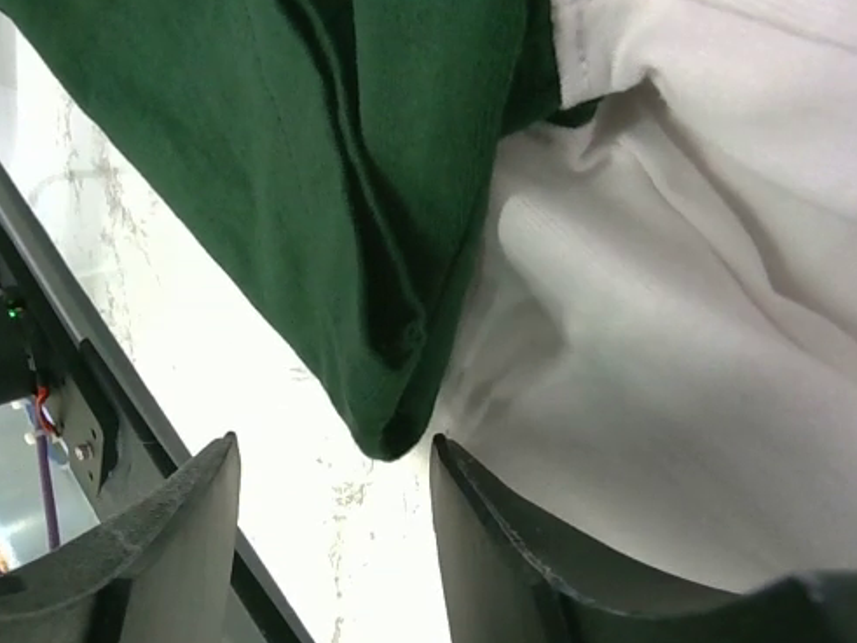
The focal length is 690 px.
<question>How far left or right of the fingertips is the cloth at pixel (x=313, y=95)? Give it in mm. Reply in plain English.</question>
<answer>Measured sideways from the fingers, the position of the cloth at pixel (x=313, y=95) is 3 mm to the left.</answer>
